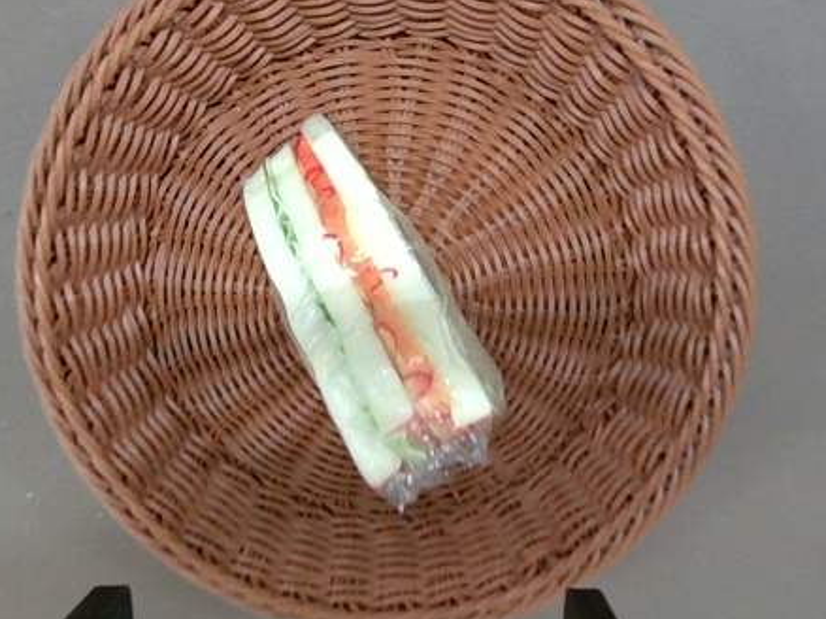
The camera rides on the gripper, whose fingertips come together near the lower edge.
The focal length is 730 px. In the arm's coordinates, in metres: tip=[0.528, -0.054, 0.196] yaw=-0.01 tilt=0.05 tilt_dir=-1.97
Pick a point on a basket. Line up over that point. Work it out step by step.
Basket: at (519, 104)
Spot straight below the gripper: (371, 493)
Error right in the image ≈ 0.059 m
Error up in the image ≈ 0.128 m
Image right, in the arm's axes = (cos(yaw), sin(yaw)) = (cos(-0.01), sin(-0.01)) = (1.000, -0.010)
Image up, in the arm's axes = (-sin(yaw), cos(yaw)) = (0.010, 1.000)
Move = error right * image right + error up * image up = 0.059 * (1.000, -0.010) + 0.128 * (0.010, 1.000) = (0.060, 0.127) m
Goal = tip + move = (0.528, -0.054) + (0.060, 0.127) = (0.588, 0.073) m
Distance to move = sqrt(0.060^2 + 0.127^2) = 0.140 m
Lined up already (within 0.02 m)? 0.140 >= 0.02, so no
